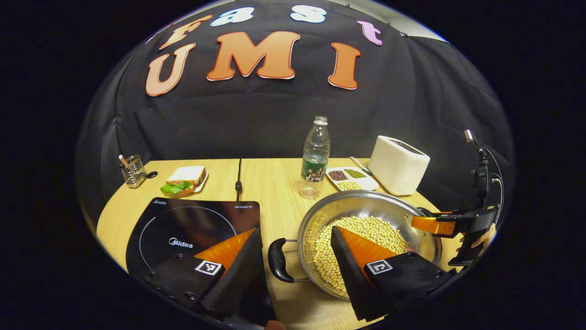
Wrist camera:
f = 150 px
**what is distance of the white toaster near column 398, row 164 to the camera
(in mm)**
326 mm

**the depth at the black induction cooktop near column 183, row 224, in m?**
0.18 m

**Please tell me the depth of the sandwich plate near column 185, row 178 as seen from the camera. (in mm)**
316 mm

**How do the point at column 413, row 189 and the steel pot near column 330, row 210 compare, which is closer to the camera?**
The steel pot near column 330, row 210

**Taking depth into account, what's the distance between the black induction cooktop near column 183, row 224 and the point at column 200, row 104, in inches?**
22 in

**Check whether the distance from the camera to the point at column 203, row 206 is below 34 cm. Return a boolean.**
True

